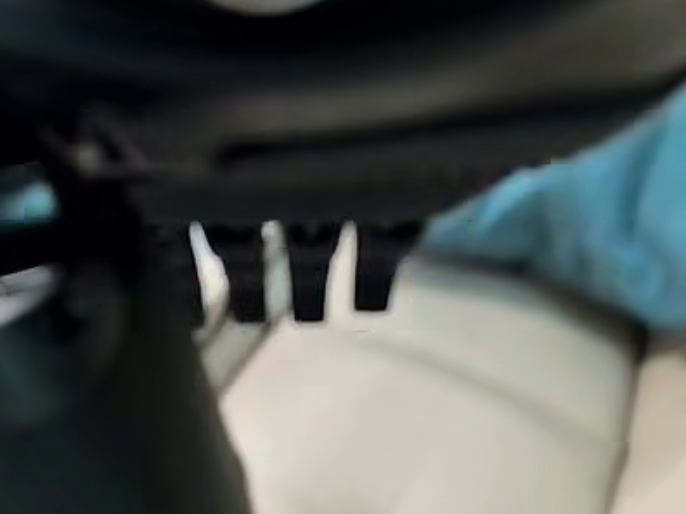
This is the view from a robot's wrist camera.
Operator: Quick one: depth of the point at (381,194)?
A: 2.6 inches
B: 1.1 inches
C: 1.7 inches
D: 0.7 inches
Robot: A
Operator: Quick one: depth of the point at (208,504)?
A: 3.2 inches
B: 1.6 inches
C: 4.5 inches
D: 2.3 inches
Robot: A
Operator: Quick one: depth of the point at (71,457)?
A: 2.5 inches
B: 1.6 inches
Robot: A
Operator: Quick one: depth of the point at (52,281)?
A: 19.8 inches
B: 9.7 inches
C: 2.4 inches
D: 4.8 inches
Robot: C
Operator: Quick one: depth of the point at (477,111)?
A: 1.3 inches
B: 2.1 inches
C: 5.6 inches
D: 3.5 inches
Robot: B
